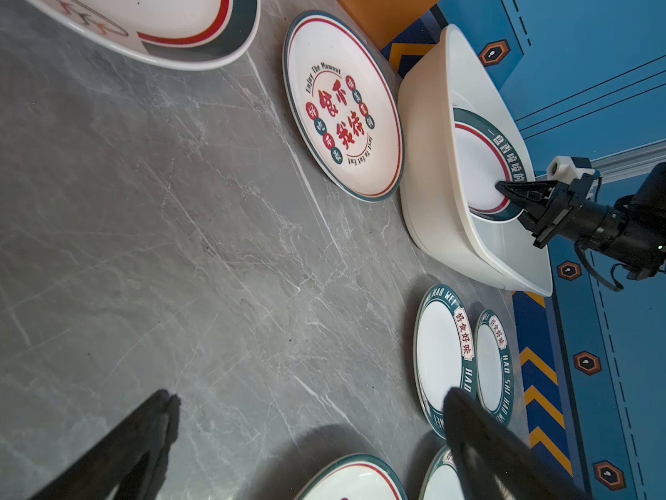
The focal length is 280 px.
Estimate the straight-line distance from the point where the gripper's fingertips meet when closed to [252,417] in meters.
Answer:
0.130

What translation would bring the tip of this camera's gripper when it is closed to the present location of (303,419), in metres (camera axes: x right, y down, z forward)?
(-0.016, 0.080, 0.135)

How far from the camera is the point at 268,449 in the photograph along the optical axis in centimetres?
20.3

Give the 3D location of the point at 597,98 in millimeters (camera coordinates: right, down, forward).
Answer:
(490, -265, 561)

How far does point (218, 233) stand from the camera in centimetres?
20.0

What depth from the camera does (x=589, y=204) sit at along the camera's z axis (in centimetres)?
42.3

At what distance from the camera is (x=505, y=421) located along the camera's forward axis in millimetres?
511

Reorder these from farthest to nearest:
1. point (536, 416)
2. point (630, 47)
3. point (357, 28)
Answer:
point (536, 416), point (630, 47), point (357, 28)

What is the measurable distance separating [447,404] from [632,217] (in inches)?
19.03

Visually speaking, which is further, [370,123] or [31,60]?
[370,123]

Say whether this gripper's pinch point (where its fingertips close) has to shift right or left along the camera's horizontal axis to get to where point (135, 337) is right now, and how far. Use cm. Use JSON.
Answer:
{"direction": "left", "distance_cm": 10.6}

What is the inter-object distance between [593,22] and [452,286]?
0.414 meters

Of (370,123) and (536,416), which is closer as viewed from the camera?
(370,123)

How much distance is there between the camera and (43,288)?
0.128 m

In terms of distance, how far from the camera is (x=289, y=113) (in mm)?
272

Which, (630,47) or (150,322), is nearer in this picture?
(150,322)

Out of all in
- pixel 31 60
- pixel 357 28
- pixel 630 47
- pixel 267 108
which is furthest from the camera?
pixel 630 47

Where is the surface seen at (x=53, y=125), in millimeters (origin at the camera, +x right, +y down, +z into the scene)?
(-153, -64, 139)

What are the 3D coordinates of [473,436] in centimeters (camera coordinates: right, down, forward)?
(4.0, 5.1, 8.6)

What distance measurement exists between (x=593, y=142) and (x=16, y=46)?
3.027 ft

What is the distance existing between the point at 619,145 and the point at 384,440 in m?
0.794

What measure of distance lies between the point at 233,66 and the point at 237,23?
0.029 metres

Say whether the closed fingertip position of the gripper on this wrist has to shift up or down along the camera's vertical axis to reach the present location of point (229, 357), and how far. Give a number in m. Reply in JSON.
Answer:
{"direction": "down", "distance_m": 0.021}

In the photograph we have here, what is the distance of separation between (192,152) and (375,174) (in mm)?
218

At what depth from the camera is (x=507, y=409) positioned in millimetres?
532

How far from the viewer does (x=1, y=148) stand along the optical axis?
124mm

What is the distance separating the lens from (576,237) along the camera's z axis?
434mm
